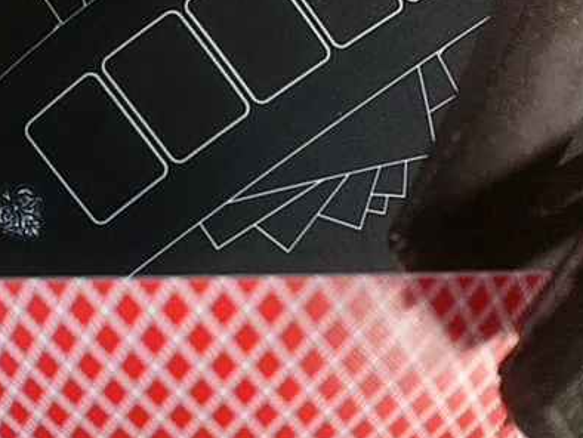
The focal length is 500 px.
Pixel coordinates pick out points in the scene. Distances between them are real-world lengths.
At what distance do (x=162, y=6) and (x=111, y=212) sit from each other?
7.5 centimetres

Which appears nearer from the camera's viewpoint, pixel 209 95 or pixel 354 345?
pixel 354 345

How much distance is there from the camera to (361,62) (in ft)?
0.579

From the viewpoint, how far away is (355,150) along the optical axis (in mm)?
182

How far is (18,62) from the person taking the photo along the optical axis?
5.95 inches

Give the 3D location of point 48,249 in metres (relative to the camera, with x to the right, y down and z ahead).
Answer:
(-0.088, 0.010, 0.166)

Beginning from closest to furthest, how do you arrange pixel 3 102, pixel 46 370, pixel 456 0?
pixel 46 370, pixel 3 102, pixel 456 0

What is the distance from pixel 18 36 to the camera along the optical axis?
149 millimetres

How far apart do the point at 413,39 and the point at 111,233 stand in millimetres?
133

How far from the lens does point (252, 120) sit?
0.566 ft

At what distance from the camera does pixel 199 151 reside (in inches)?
6.72

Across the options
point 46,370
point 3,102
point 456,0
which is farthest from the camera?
point 456,0

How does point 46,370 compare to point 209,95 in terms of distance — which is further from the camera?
point 209,95

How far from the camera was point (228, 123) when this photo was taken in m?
0.171

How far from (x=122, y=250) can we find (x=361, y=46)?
114 millimetres

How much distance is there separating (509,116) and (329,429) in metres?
0.035

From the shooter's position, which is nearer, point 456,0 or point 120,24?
point 120,24

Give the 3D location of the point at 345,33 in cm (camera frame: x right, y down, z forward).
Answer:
(2.0, -6.7, 17.3)

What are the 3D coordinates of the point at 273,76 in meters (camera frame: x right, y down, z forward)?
(-0.006, -0.050, 0.171)

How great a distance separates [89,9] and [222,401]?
0.509ft

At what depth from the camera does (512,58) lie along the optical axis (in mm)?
43

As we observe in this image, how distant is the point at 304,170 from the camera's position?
0.180 meters
